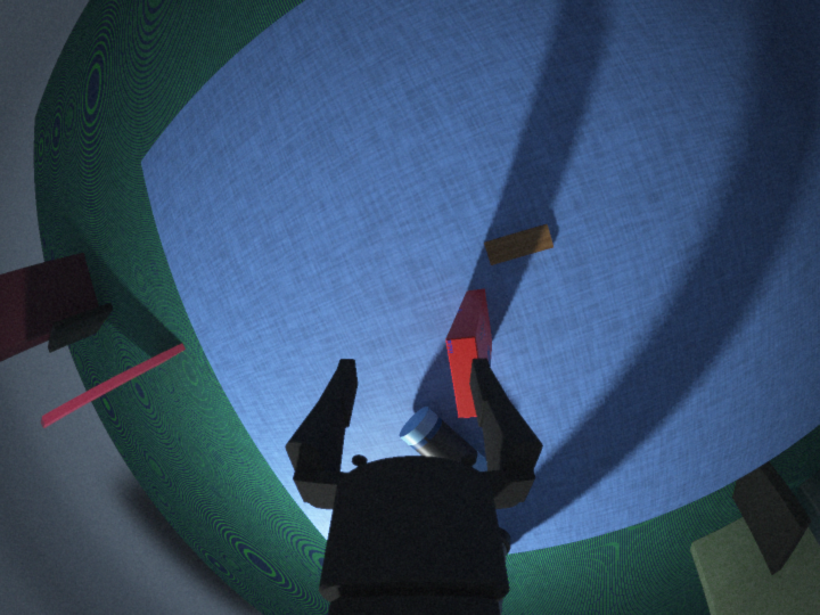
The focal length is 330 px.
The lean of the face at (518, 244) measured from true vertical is 90 degrees.
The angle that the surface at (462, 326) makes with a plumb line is 0 degrees.
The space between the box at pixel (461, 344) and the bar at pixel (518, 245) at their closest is 2.5 cm.
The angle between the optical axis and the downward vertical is 22 degrees.
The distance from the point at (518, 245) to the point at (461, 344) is 14.3 cm.
